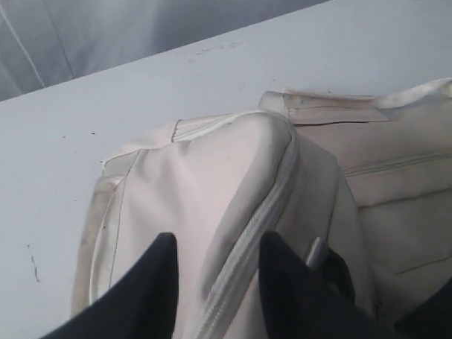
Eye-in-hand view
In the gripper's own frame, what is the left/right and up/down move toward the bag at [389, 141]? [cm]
You'd move 17.4 cm to the right and 4.0 cm down.
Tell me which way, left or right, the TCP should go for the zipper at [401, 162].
From what I can see, right.
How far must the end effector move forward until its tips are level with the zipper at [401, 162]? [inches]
Roughly 9.2 in.
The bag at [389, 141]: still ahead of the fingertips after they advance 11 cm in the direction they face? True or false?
True
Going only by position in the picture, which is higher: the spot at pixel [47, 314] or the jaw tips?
The jaw tips are higher in the picture.
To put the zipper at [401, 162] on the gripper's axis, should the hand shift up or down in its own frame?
Go down.
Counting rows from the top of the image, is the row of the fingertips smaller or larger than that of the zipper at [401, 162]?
The row number is larger for the fingertips.
